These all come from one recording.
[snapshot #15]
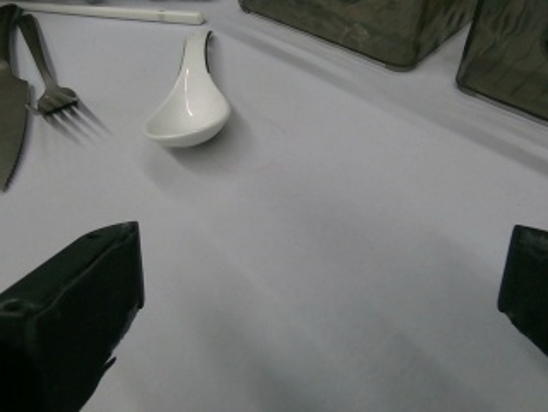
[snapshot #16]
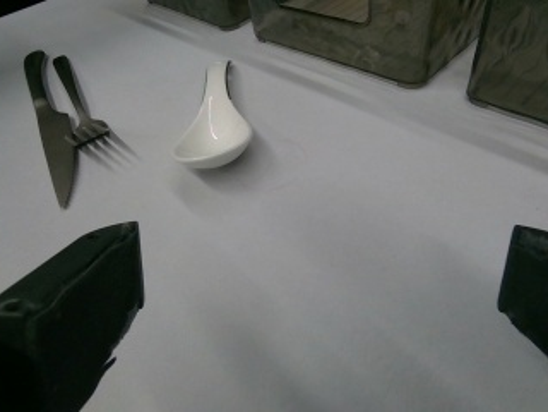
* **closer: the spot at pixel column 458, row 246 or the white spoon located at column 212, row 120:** The spot at pixel column 458, row 246
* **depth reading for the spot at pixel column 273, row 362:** 12.9 cm
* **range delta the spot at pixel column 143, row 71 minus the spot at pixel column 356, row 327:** 15.9 cm
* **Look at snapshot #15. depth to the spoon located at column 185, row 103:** 20.3 cm
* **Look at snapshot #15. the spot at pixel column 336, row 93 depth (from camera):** 19.9 cm
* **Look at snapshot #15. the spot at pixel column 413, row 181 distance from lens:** 15.8 cm
